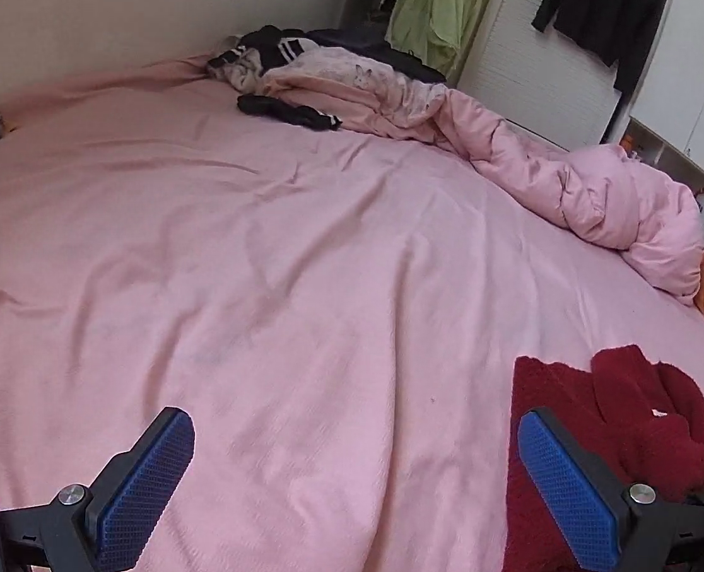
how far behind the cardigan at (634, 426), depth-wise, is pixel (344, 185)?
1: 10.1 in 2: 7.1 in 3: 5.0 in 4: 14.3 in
1

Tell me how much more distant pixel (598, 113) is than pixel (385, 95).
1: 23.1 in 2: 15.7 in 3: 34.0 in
2

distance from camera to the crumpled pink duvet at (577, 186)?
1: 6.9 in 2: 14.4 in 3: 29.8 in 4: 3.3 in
3

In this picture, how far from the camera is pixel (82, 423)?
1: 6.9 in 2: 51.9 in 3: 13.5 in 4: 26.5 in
1

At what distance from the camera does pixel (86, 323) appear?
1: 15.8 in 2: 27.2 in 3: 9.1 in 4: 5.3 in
3

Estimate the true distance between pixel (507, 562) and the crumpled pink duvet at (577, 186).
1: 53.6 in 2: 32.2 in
2

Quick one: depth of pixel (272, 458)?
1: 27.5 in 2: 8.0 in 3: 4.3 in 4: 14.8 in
2

